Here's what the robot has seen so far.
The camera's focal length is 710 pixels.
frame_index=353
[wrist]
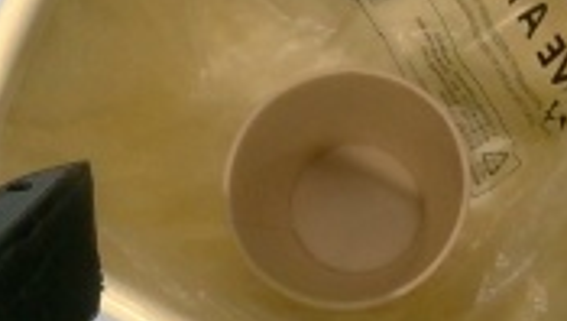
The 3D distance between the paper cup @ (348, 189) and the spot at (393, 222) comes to 2.3 centimeters.
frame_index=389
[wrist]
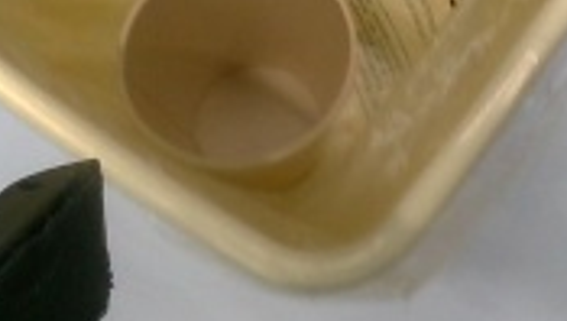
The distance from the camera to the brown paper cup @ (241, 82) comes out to 29.9 centimeters.
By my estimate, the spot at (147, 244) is 30.0 centimeters from the camera.
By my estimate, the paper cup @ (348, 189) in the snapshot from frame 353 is 28.8 centimeters from the camera.
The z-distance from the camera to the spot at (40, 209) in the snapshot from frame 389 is 8.1 centimeters.
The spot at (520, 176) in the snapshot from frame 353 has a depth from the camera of 27.9 centimeters.
